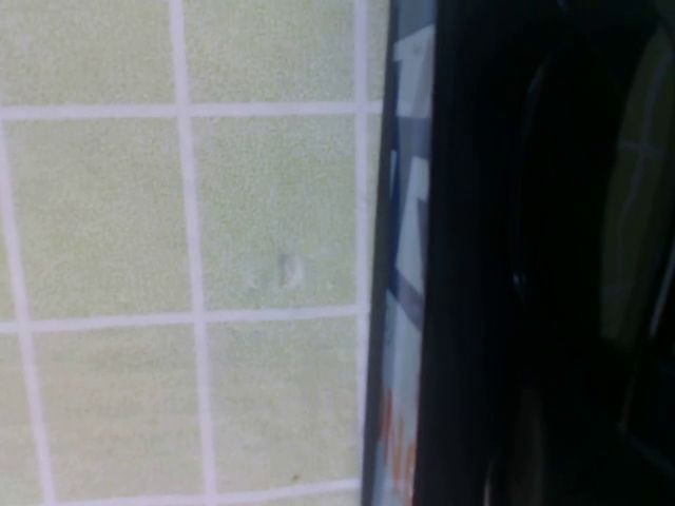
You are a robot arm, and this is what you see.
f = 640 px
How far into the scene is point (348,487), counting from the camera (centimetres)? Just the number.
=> 16.1
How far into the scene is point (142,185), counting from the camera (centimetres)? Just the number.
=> 13.7
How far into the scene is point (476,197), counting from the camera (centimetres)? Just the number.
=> 11.3
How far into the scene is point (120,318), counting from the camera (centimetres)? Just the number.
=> 14.4
